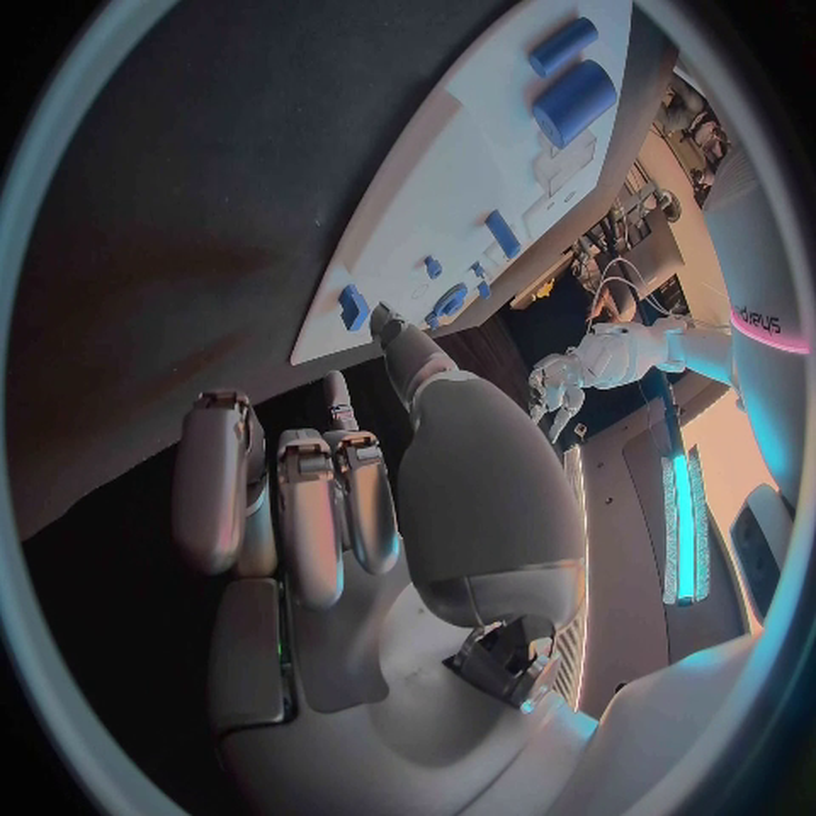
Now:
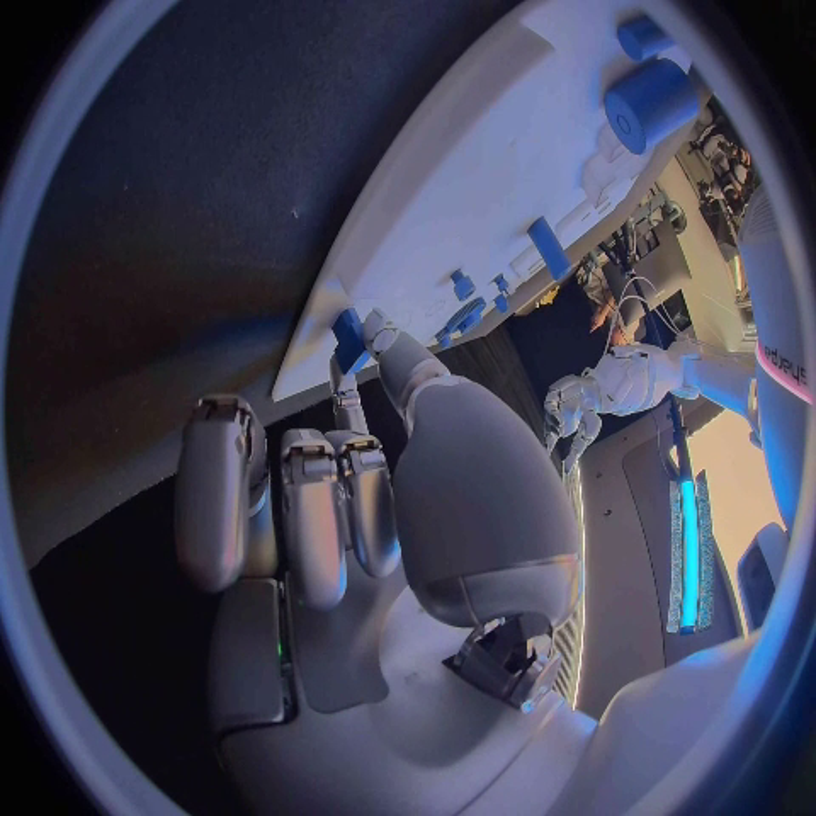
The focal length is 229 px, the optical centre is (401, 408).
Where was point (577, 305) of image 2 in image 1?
[572, 295]
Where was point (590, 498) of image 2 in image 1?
[592, 487]
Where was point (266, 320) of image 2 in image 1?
[289, 294]
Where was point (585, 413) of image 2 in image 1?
[569, 388]
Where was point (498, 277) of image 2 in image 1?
[475, 265]
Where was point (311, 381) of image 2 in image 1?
[318, 353]
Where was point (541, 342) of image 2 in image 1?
[539, 334]
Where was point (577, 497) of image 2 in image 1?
[578, 486]
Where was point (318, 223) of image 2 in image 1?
[327, 228]
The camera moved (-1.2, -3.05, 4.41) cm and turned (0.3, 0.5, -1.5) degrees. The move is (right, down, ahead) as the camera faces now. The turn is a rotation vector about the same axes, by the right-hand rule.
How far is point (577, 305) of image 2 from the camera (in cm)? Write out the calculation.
Match in image 1: (572, 295)
Lens distortion: too large to triangulate
Depth ~ 192.6 cm
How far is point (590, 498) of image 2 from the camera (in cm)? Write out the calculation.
Match in image 1: (592, 487)
Lens distortion: too large to triangulate
Depth ~ 193.5 cm
